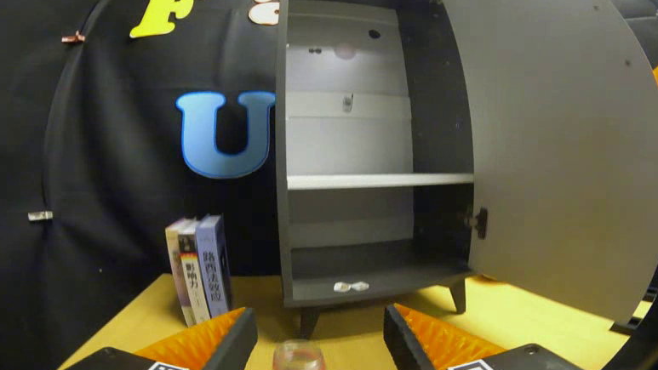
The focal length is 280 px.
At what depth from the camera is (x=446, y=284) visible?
0.487 metres

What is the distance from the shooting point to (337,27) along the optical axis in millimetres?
703

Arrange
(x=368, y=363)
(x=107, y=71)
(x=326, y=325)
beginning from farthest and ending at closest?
1. (x=107, y=71)
2. (x=326, y=325)
3. (x=368, y=363)

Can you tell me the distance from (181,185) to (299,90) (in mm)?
481

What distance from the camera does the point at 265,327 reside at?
498mm

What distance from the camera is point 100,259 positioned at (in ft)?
2.145

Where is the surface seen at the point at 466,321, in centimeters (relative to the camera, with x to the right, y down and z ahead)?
(30.0, 33.5, 46.3)

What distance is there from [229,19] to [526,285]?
121.0cm

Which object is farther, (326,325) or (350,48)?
(350,48)

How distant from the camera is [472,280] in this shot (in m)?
0.666

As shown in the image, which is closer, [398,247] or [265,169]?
[398,247]

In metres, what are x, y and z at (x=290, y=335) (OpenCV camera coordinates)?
(-0.074, 0.347, 0.471)

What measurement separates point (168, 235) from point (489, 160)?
0.597 meters

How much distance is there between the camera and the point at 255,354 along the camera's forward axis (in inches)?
15.63

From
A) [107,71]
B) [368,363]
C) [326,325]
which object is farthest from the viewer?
[107,71]

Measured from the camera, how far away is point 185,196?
76.0 cm

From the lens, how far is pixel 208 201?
2.554 ft

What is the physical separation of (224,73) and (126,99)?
1.170 ft

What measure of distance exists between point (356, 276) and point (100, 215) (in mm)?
824

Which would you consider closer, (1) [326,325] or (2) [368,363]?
(2) [368,363]

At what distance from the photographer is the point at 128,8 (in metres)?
0.629

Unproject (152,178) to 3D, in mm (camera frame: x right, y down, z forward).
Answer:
(-549, -22, 723)

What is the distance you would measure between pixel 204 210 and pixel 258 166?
23.1 centimetres
